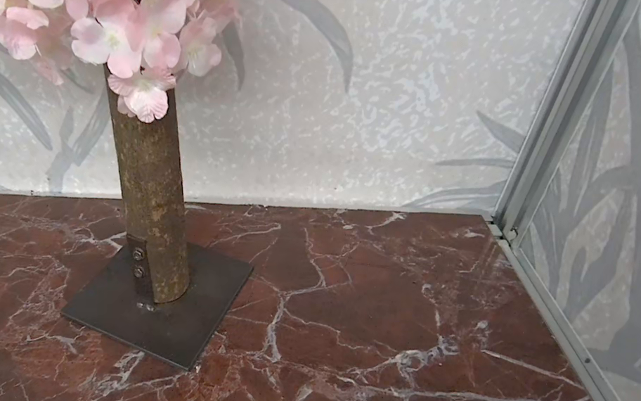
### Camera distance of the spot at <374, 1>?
Somewhere near 53.6 centimetres.

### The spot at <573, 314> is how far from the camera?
Approximately 58.5 centimetres.

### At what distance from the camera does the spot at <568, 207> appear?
Depth: 60.5 centimetres.

